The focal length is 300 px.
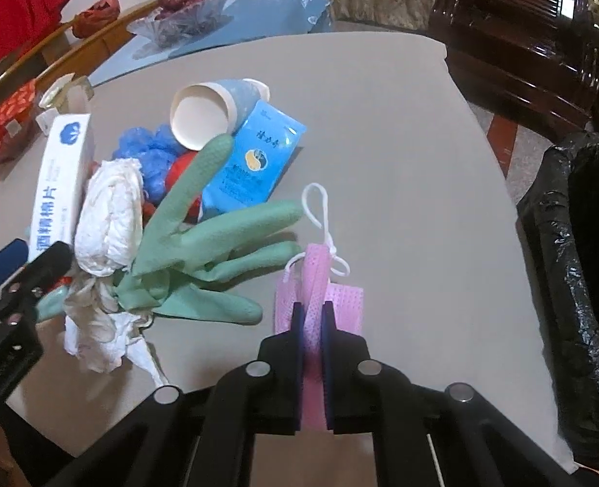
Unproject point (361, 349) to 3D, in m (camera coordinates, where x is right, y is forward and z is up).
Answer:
(0.020, 0.094, -0.035)

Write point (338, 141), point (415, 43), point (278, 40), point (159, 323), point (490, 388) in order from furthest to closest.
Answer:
point (278, 40)
point (415, 43)
point (338, 141)
point (159, 323)
point (490, 388)

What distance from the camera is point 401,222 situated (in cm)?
20.3

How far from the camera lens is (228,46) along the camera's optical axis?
445mm

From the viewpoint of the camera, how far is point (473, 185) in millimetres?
211

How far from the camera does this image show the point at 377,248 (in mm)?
195

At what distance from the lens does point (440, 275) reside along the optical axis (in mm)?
177

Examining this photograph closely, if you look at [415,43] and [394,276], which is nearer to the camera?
[394,276]

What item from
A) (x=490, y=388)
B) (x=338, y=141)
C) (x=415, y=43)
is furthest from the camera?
(x=415, y=43)

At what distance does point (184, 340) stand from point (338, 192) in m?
0.156

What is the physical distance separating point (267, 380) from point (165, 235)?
0.369 feet

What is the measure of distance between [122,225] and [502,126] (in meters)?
1.326

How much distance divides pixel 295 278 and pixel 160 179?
0.509 feet

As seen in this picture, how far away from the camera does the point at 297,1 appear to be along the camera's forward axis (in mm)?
669

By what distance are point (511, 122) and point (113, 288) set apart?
140.9 cm

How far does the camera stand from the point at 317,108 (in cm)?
29.0

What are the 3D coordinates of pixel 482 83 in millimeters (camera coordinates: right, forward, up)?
(758, 936, 663)

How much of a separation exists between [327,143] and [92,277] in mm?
216

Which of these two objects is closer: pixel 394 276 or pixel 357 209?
pixel 394 276

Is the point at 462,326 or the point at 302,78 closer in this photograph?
the point at 462,326

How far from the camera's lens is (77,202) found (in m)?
0.140

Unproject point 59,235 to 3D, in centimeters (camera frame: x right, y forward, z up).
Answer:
(-13.6, 12.8, 0.3)

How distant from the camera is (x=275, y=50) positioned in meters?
0.397
